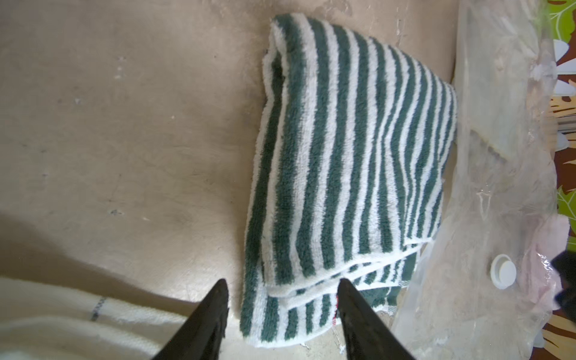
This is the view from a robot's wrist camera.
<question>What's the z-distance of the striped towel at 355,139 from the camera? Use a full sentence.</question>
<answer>The distance from the camera to the striped towel at 355,139 is 12.9 cm.</answer>
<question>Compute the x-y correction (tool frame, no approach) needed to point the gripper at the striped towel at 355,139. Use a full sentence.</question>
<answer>Lining the jaws up with the striped towel at 355,139 requires a translation of 4.4 cm right and 5.0 cm up.</answer>
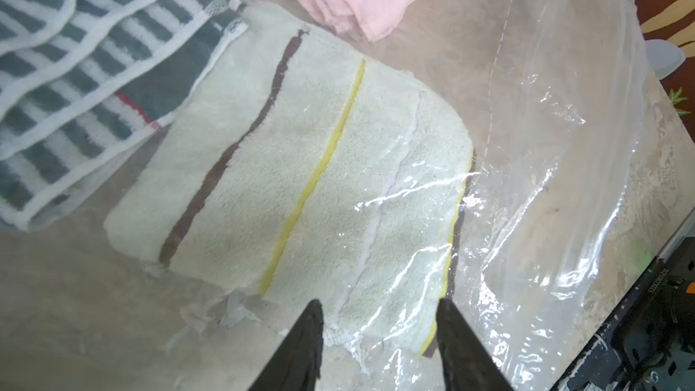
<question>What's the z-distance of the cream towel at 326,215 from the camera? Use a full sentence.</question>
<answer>The distance from the camera to the cream towel at 326,215 is 16.4 cm.</answer>
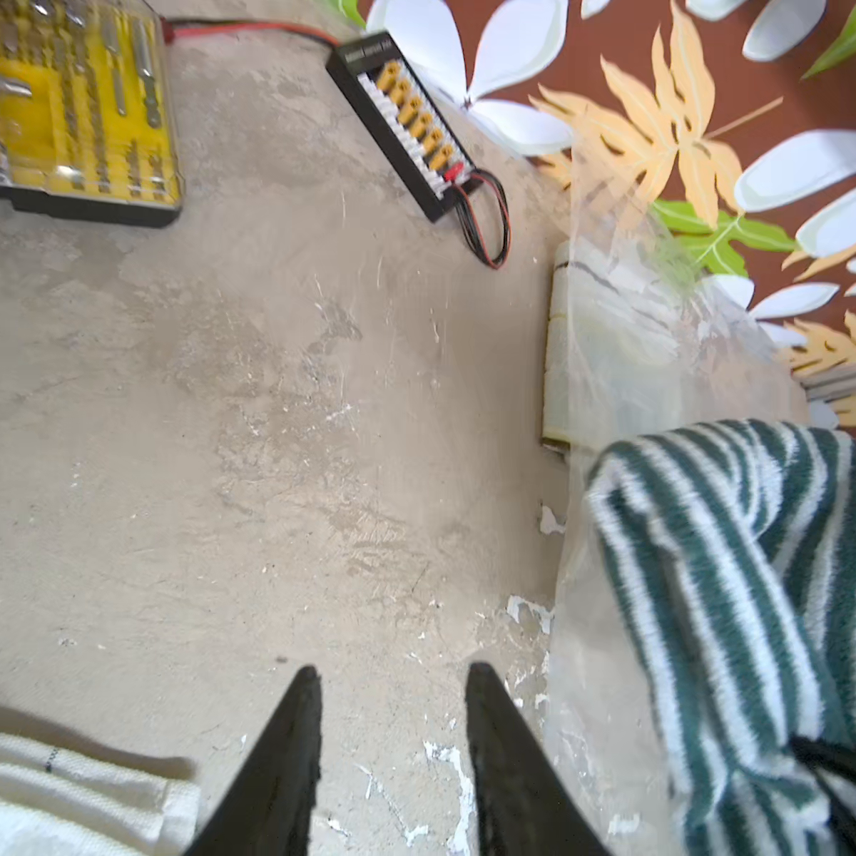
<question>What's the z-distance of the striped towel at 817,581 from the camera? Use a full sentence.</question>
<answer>The distance from the camera to the striped towel at 817,581 is 19.5 cm.</answer>
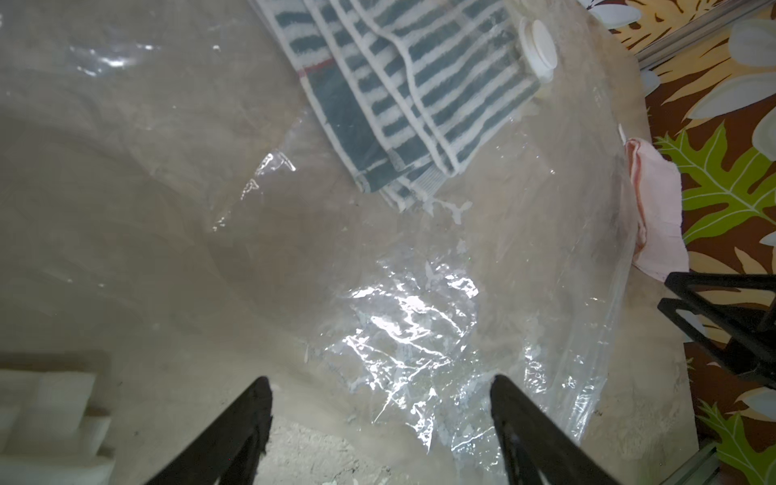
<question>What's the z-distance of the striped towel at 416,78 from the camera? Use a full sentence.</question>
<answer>The distance from the camera to the striped towel at 416,78 is 20.1 cm.</answer>
